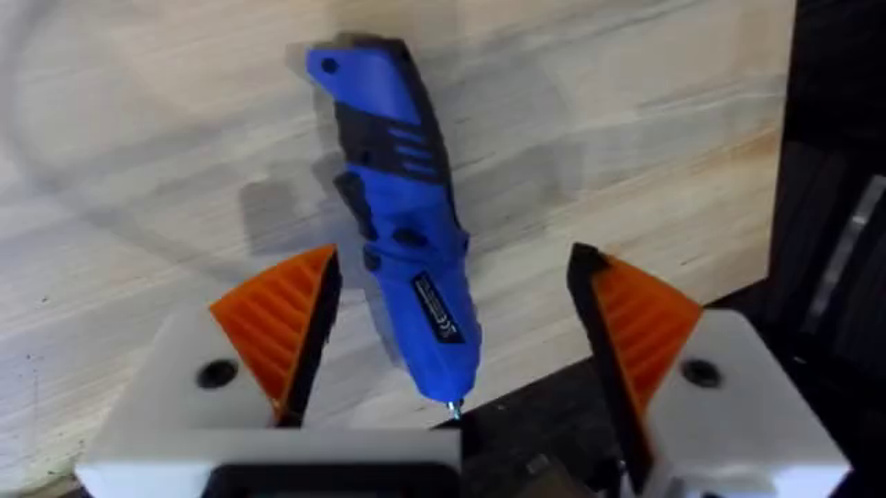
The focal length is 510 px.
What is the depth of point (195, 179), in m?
0.23
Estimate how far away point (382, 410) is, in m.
0.33
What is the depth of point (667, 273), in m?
0.36
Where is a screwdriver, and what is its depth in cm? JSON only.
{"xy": [400, 220], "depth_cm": 23.7}
